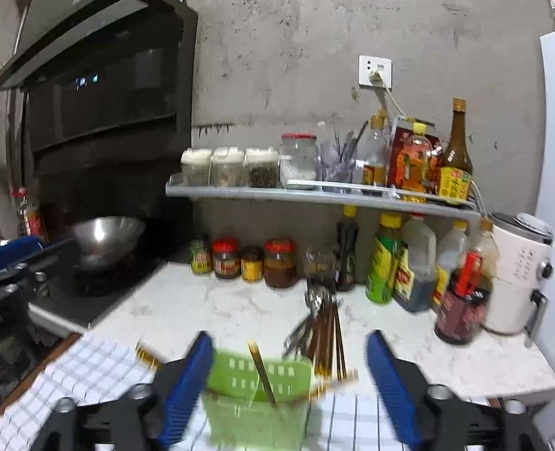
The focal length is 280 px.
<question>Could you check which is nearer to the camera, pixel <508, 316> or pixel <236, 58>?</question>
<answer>pixel <508, 316></answer>
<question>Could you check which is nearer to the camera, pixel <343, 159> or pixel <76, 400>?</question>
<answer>pixel <76, 400></answer>
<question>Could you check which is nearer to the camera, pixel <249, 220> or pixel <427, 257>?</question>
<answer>pixel <427, 257></answer>
